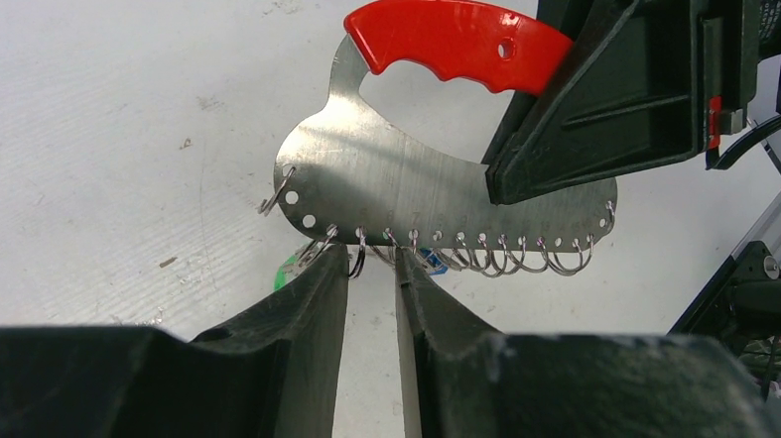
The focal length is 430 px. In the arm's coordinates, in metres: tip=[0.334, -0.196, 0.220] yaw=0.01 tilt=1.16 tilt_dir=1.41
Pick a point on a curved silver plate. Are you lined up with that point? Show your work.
Curved silver plate: pixel (371, 180)
Going straight down, the gripper lands at: (370, 254)
Offset right in the image ~ -0.004 m
Offset up in the image ~ 0.024 m
Image right, in the arm's axes = (cos(yaw), sin(yaw)) = (cos(0.01), sin(0.01)) = (1.000, 0.010)
Image up, in the arm's axes = (-sin(yaw), cos(yaw)) = (-0.010, 1.000)
Move = offset right * image right + offset up * image up = -0.004 * (1.000, 0.010) + 0.024 * (-0.010, 1.000) = (-0.004, 0.024) m
Target = tip + move = (0.334, -0.196) + (-0.004, 0.024) = (0.330, -0.172) m
Length of the move = sqrt((-0.004)**2 + 0.024**2) = 0.024 m
Lined up (within 0.02 m)? 0.024 >= 0.02, so no
